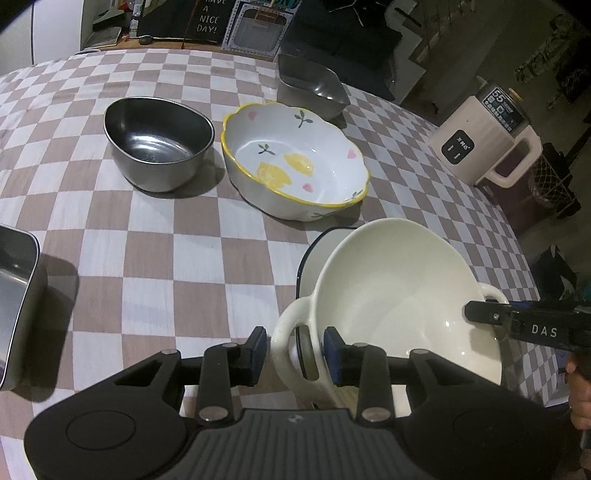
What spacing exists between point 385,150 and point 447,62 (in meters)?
2.310

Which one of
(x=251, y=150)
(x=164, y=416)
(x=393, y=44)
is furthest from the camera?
(x=393, y=44)

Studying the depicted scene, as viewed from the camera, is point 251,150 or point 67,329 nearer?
point 67,329

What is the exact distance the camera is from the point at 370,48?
1.308 metres

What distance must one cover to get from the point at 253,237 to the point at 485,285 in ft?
0.654

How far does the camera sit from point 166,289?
0.545 ft

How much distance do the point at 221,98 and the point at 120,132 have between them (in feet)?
0.465

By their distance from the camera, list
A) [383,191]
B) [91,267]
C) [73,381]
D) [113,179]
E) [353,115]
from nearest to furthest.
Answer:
[73,381], [91,267], [113,179], [383,191], [353,115]

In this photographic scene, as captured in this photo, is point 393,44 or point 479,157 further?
point 393,44

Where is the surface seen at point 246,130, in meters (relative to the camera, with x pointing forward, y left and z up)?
(0.237, 0.046, 0.132)

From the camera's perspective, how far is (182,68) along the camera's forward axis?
0.282m

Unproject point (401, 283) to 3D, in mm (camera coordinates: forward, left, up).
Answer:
(208, -85, -11)

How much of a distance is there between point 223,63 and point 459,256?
1.327ft

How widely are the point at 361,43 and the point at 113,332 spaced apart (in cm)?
193.2

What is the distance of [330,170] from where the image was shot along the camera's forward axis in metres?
0.266

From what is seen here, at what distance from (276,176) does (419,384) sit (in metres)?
0.210

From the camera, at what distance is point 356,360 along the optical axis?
9.6cm

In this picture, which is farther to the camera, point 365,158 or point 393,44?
point 393,44

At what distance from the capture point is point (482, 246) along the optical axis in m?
0.360

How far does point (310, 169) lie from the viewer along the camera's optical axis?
0.259m

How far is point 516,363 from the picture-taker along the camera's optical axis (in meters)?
0.279

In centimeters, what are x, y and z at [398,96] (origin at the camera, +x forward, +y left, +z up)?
(175.4, -82.0, 136.1)

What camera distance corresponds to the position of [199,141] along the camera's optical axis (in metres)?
0.201
